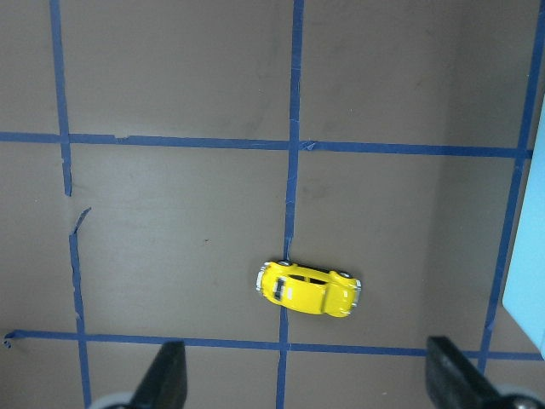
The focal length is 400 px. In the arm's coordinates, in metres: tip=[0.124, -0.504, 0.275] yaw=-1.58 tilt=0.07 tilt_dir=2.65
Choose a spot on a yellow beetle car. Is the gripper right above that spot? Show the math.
Yellow beetle car: pixel (311, 290)
Going straight down, the gripper lands at: (293, 213)
Offset right in the image ≈ 0.017 m
Offset up in the image ≈ -0.081 m
Image right, in the arm's axes = (cos(yaw), sin(yaw)) = (cos(-1.58), sin(-1.58)) = (-0.009, -1.000)
Image up, in the arm's axes = (-sin(yaw), cos(yaw)) = (1.000, -0.009)
Move = offset right × image right + offset up × image up = 0.017 × (-0.009, -1.000) + (-0.081) × (1.000, -0.009) = (-0.081, -0.016) m
Goal = tip + move = (0.124, -0.504) + (-0.081, -0.016) = (0.043, -0.520) m
Distance to move = √((-0.081)² + (-0.016)²) = 0.083 m
Lined up (within 0.02 m)? 0.083 ≥ 0.02, so no
